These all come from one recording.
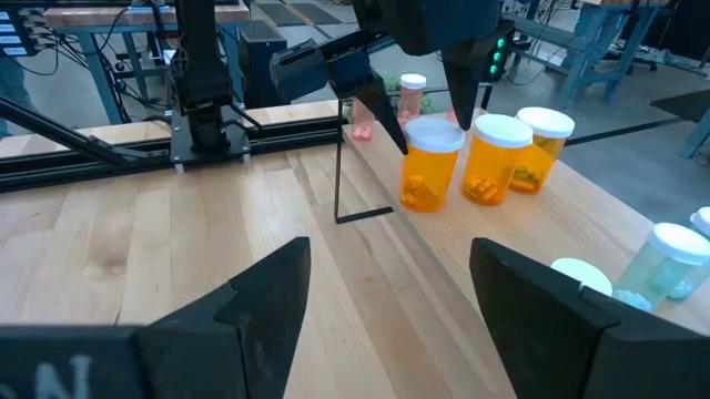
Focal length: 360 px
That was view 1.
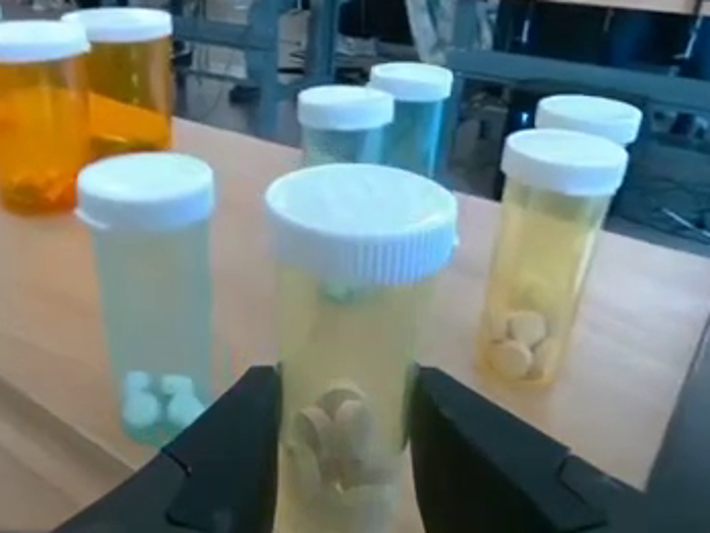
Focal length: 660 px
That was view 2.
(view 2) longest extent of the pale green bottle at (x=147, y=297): 67mm
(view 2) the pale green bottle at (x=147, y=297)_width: 24mm
